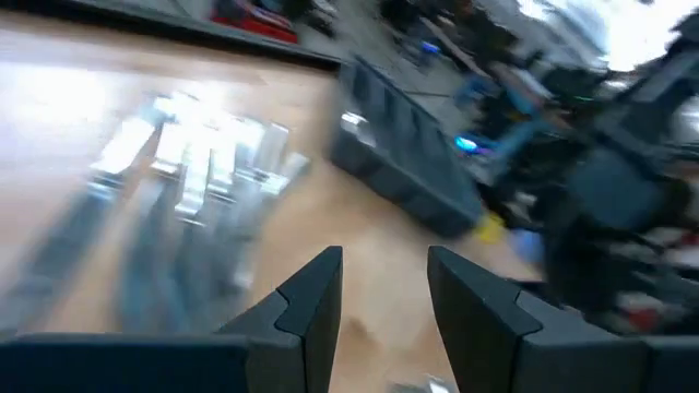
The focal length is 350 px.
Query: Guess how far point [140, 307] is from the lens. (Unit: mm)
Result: 169 mm
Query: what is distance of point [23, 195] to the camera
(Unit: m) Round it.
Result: 0.17 m
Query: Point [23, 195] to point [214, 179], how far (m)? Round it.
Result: 0.11 m
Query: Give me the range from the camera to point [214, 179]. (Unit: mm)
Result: 254 mm
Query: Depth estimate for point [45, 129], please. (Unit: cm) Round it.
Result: 20 cm
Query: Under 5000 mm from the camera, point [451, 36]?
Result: Yes
